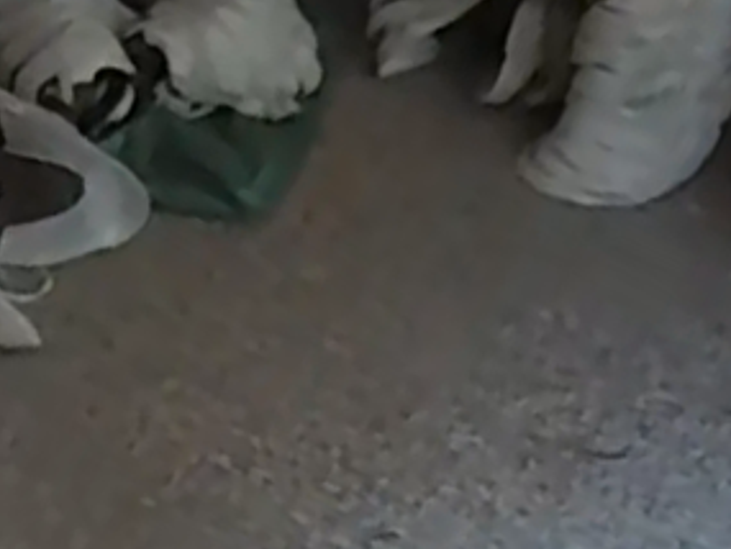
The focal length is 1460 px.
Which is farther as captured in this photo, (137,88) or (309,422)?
(137,88)

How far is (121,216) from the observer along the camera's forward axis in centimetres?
141.8

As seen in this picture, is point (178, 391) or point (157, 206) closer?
point (178, 391)

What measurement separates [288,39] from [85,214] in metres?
0.422

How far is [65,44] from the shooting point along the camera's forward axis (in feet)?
5.029

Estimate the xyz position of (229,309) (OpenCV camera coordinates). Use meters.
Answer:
(-0.129, 0.033, 1.378)

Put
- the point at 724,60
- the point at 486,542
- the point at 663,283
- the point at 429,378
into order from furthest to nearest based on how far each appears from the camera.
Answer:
the point at 724,60, the point at 663,283, the point at 429,378, the point at 486,542

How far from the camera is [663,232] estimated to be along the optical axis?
1606 millimetres

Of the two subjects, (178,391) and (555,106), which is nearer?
(178,391)

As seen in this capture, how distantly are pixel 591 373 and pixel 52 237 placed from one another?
534 millimetres

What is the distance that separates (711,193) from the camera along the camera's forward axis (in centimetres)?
169.7

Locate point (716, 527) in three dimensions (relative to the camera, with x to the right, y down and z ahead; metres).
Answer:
(0.292, 0.211, 1.242)

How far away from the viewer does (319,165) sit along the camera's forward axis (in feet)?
5.282

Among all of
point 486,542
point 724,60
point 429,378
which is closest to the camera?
point 486,542

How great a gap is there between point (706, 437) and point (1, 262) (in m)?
0.680

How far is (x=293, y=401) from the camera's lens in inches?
50.91

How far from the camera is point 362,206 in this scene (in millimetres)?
1549

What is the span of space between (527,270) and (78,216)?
45.6 cm

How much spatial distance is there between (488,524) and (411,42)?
0.782 metres

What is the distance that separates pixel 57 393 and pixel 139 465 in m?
0.111

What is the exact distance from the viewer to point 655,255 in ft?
5.129

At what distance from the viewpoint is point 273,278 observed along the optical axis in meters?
1.415

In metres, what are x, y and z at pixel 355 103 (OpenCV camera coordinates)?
(-0.013, -0.206, 1.758)
